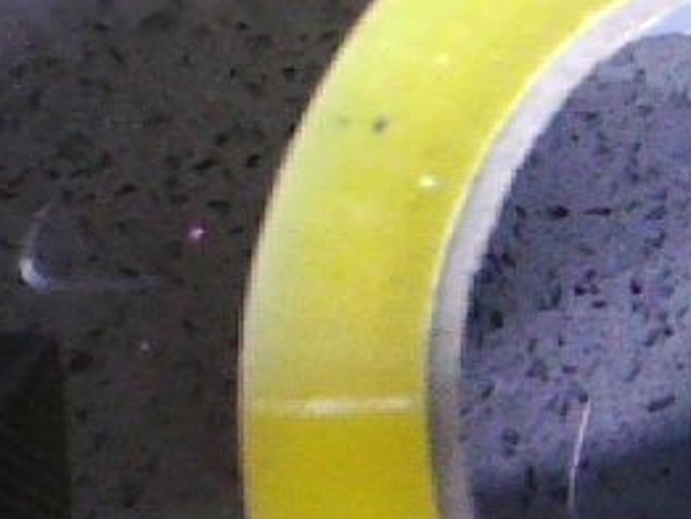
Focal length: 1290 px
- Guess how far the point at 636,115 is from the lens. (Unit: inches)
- 6.2 in
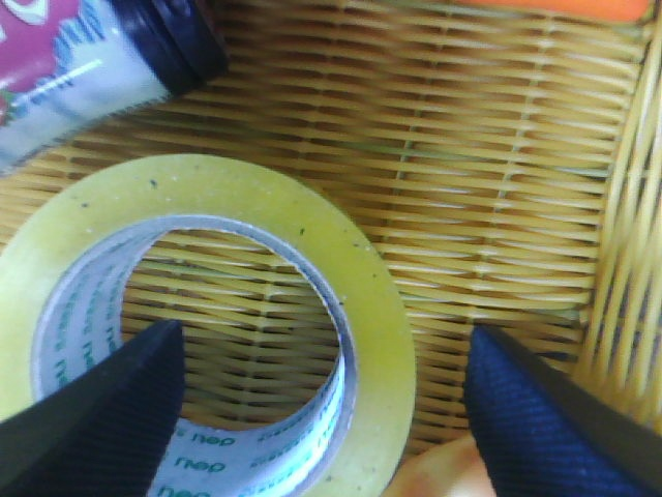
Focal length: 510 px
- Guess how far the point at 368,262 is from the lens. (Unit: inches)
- 5.1 in
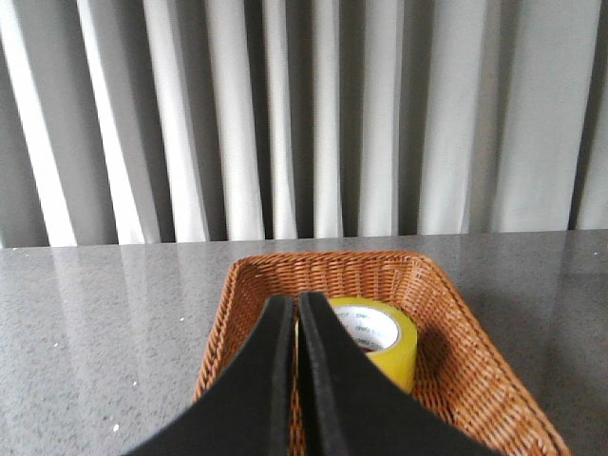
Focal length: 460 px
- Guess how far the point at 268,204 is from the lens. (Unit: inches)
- 31.8 in
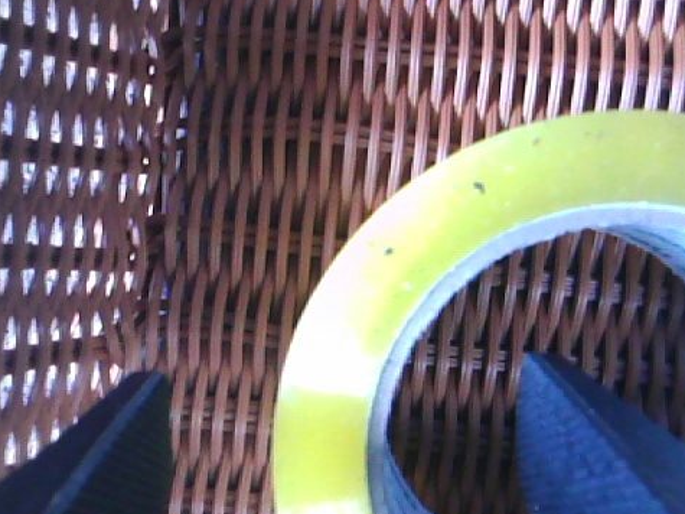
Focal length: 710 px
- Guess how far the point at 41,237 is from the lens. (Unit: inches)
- 5.7 in
